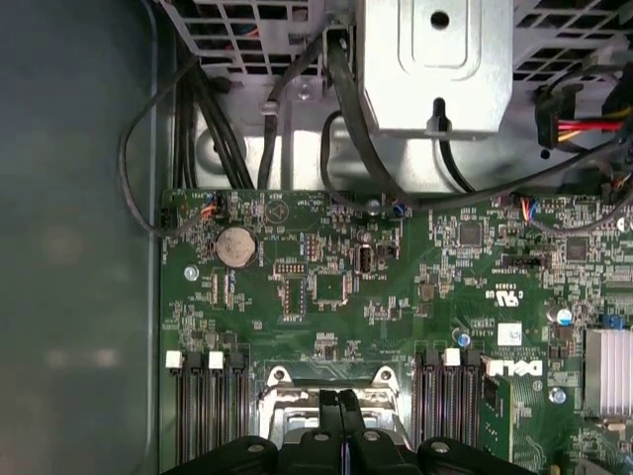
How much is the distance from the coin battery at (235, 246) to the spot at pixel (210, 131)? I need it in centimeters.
The distance is about 6.7 cm.
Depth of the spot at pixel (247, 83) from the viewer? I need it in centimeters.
That's 22.1 cm.
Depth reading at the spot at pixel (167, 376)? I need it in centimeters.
Maybe 20.1 cm.
